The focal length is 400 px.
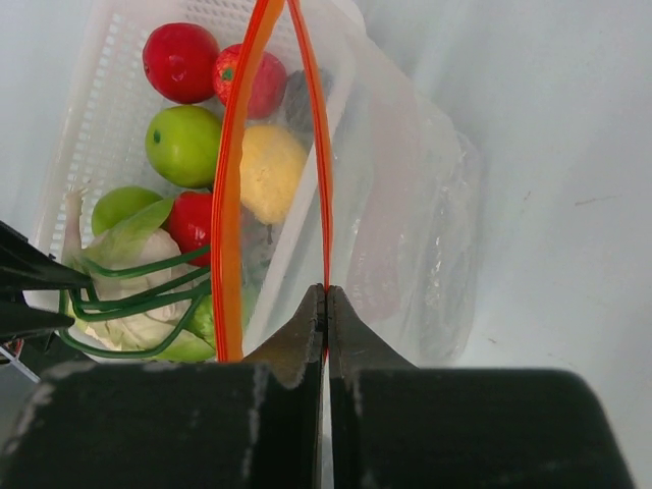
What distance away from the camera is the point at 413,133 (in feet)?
1.176

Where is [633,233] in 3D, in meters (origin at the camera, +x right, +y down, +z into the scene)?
(0.239, -0.007, 0.305)

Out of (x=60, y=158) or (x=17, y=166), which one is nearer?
(x=60, y=158)

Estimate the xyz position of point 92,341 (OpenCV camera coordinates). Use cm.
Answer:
(-20.5, 8.7, 35.2)

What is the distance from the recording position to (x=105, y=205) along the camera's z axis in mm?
390

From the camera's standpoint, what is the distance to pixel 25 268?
266mm

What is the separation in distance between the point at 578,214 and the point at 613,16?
15.6 cm

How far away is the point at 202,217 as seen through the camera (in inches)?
14.16

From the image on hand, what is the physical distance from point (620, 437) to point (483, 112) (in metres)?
0.286

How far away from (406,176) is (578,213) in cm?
14.2

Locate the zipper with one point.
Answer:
(323,153)

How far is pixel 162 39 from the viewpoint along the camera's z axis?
0.364 metres

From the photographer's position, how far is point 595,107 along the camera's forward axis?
31.3 cm

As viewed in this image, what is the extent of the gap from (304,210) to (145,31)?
264 mm

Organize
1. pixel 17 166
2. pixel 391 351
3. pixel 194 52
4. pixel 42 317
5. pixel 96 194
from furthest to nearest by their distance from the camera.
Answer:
1. pixel 17 166
2. pixel 96 194
3. pixel 194 52
4. pixel 42 317
5. pixel 391 351

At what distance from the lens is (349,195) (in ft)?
1.240

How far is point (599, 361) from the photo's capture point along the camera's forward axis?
0.315m

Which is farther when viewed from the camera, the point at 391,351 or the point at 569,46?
the point at 569,46
